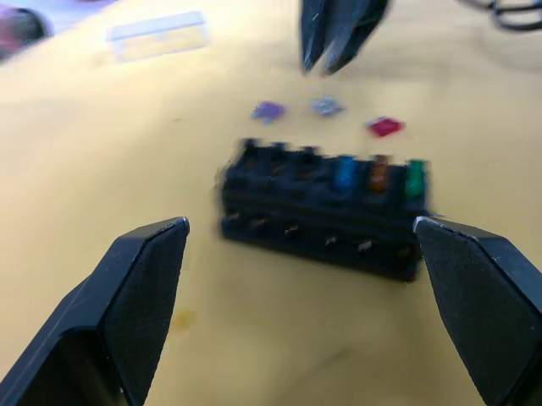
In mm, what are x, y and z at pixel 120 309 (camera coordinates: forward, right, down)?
(62, -28, 20)

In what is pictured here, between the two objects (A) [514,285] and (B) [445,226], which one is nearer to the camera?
(A) [514,285]

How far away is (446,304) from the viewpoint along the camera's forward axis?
0.085m

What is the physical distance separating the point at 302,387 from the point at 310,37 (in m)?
0.147

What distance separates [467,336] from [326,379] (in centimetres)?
5.8

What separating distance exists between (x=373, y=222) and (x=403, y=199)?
0.016 meters

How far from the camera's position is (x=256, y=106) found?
0.258 m

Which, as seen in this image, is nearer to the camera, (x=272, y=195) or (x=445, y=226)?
(x=445, y=226)

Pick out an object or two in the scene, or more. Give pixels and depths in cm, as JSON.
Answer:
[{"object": "black fuse box", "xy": [325, 212], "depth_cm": 14.2}]

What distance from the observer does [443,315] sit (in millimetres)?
87

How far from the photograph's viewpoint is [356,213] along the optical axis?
0.137m

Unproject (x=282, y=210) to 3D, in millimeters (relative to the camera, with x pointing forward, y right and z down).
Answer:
(151, 5, 5)

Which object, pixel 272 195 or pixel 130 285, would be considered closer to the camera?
pixel 130 285

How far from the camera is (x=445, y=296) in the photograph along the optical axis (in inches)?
3.38

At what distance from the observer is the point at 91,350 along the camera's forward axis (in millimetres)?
58

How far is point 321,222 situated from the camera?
0.145 metres

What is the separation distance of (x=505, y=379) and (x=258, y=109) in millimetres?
223

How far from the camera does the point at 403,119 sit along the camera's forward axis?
228mm
